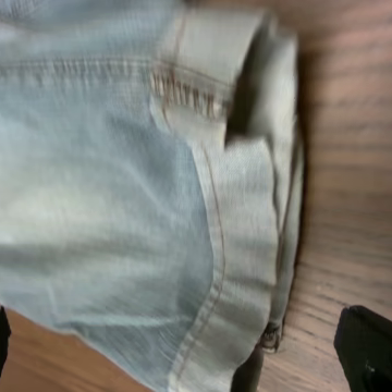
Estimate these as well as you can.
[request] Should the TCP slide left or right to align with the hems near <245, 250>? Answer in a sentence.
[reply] Relative to the gripper, the hems near <245, 250> is on the right.
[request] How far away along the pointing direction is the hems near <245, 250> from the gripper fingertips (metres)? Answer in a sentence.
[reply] Moving straight along its axis, the tool tip reaches the level of the hems near <245, 250> after 0.072 m.
